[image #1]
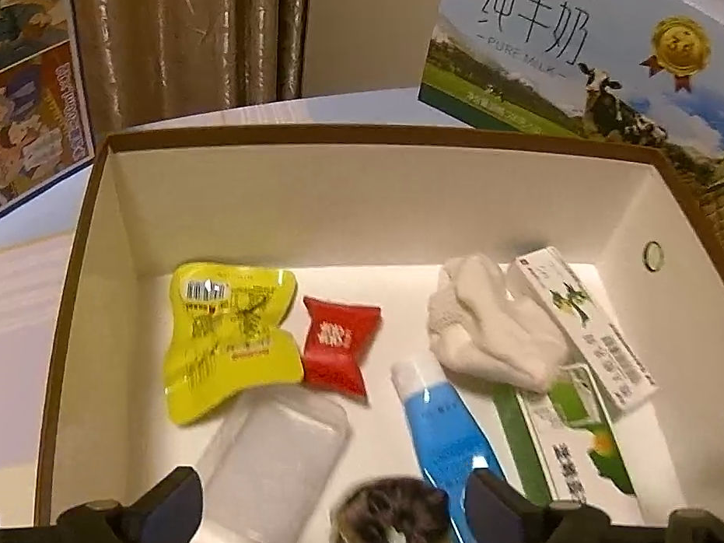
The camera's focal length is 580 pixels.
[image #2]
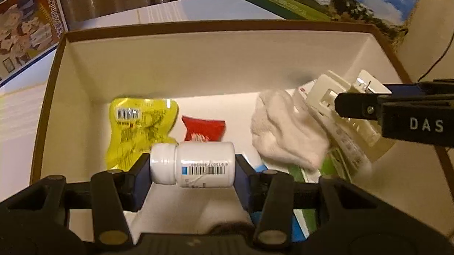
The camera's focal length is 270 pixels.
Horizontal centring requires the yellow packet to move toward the right.
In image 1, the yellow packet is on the left.
